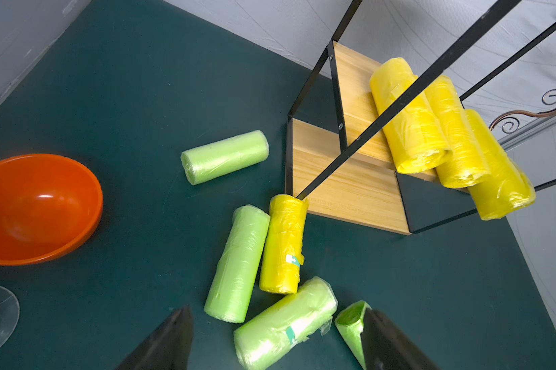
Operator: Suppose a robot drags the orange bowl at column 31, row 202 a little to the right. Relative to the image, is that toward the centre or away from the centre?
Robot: toward the centre
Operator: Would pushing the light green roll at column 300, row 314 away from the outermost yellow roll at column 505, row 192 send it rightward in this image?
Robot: no
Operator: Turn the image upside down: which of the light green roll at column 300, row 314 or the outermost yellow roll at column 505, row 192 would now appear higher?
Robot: the light green roll
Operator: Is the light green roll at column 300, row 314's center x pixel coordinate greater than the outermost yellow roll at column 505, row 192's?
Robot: no
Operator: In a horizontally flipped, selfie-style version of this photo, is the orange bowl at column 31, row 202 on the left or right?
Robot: right
